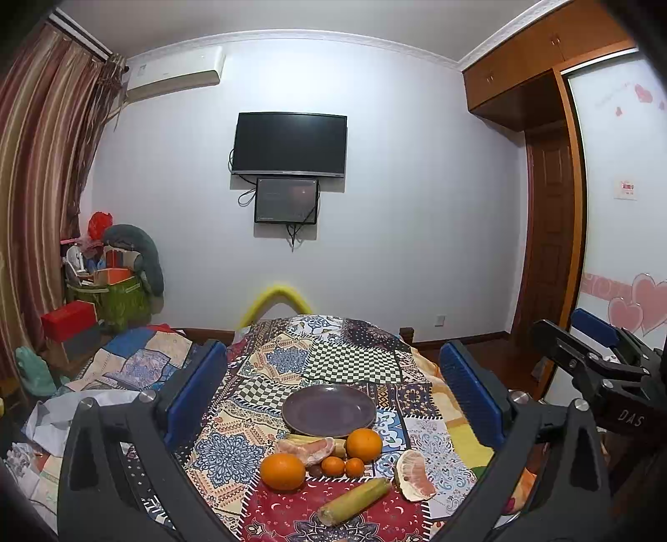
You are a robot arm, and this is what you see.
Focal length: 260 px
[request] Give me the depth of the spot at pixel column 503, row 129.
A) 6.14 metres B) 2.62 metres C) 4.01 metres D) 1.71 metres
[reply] D
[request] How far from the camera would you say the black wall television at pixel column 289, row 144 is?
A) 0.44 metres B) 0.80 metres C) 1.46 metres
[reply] C
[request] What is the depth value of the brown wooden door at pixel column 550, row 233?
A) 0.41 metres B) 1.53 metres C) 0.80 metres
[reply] B
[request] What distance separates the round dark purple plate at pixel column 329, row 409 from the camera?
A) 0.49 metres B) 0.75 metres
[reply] A
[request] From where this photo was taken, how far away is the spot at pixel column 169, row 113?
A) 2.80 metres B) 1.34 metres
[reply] B
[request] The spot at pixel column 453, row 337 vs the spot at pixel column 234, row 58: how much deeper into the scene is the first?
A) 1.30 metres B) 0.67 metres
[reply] B
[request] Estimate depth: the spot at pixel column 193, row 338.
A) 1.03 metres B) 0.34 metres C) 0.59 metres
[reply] A
